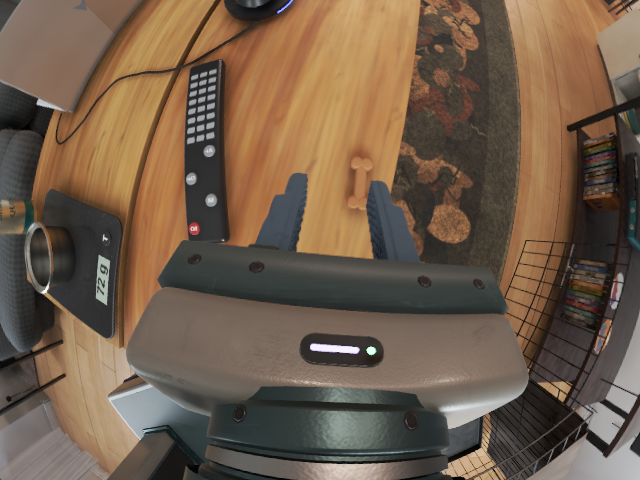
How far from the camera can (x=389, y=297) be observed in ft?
0.221

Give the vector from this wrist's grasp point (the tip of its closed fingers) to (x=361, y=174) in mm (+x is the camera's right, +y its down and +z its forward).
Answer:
(29, -33, 83)

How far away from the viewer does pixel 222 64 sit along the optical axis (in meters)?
0.235

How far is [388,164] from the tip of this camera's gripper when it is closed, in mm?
119

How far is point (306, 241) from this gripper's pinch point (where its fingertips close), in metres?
0.104

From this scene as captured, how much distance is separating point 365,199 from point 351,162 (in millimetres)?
39

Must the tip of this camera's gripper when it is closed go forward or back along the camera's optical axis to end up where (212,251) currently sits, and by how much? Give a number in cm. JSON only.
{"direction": "back", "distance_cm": 8.4}

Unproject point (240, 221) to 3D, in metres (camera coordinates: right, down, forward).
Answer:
(-0.082, -0.019, 0.256)

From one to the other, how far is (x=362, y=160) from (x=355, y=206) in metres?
0.047

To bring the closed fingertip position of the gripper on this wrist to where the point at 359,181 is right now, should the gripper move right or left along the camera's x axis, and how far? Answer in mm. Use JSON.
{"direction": "right", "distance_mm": 27}

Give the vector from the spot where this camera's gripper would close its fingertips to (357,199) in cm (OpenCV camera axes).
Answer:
(2.5, -0.8, 8.4)

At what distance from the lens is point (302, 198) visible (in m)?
0.137

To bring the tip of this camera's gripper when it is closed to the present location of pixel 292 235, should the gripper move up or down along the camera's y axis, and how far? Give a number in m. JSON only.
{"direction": "down", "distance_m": 0.030}

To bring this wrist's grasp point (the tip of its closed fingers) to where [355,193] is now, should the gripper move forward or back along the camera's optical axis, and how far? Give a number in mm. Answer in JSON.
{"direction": "forward", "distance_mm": 84}

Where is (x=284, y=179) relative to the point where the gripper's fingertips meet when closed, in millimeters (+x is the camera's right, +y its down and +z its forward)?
(-47, -30, 94)

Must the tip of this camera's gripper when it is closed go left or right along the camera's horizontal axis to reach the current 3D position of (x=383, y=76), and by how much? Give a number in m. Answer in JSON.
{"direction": "right", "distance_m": 0.062}

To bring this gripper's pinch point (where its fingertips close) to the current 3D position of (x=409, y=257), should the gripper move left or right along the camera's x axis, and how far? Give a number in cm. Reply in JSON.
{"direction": "right", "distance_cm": 2.5}

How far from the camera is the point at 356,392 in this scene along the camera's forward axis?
1.66 inches

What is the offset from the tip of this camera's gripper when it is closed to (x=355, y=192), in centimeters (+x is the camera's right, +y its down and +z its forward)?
(2.3, -1.4, 8.4)
